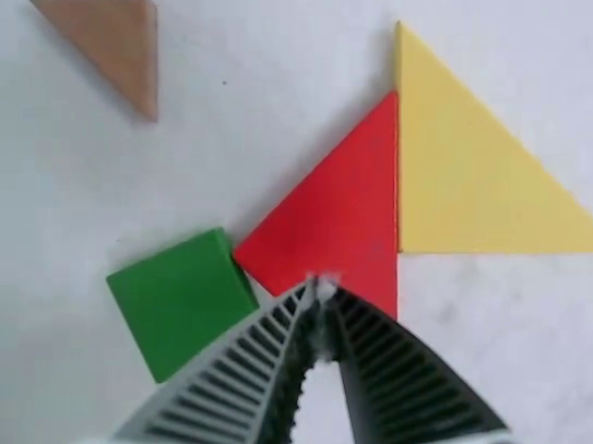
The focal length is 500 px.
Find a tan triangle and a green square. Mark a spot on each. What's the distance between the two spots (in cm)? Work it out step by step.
Tan triangle: pixel (113, 31), depth ≈ 13.3 cm
Green square: pixel (186, 295), depth ≈ 13.5 cm
Difference in the image plane ≈ 7.3 cm
Depth difference = 13.5 - 13.3 = 0.2 cm
Straight-line distance = √(difference in the image plane² + depth difference²) = √(7.3² + 0.2²) = 7.3 cm
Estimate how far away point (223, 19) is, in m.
0.140
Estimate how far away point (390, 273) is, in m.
0.140
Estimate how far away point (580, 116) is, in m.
0.145
